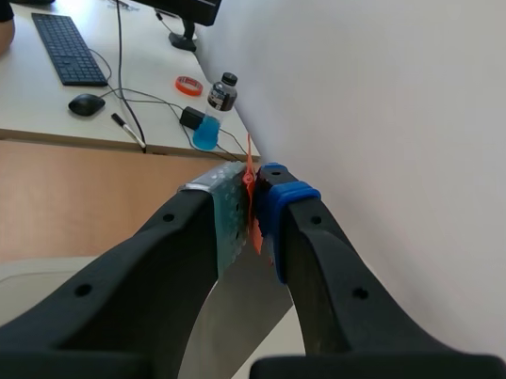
**If you sort the blue solution and the mouse by x ascending, which is at index 0, the mouse or the blue solution?**
the mouse

**To grab the blue solution from the side while staying clear of the mouse, approach from its right or left side, camera's view?**
right

